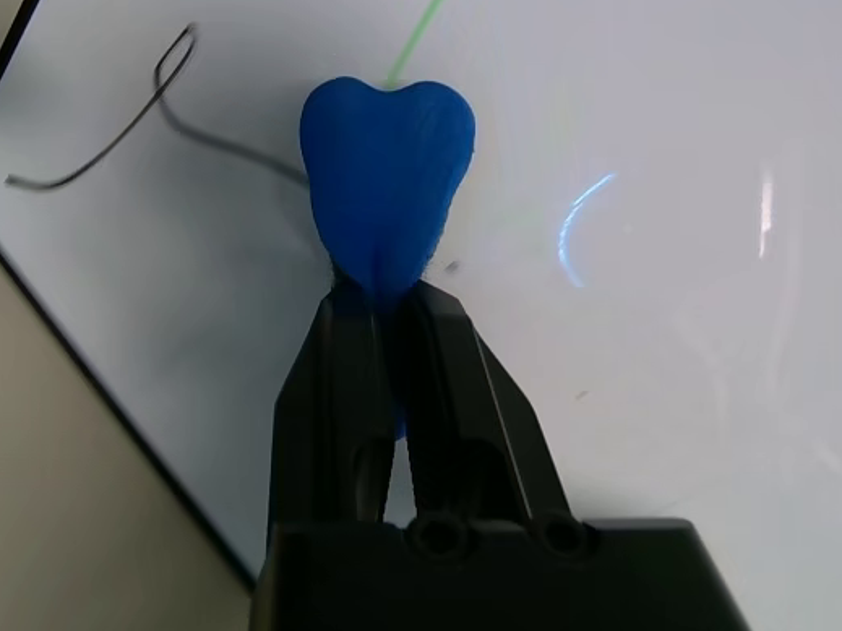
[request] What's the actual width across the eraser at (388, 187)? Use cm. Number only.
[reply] 2.8
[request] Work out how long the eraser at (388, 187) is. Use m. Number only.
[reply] 0.040
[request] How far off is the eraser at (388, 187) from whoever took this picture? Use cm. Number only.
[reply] 11.8
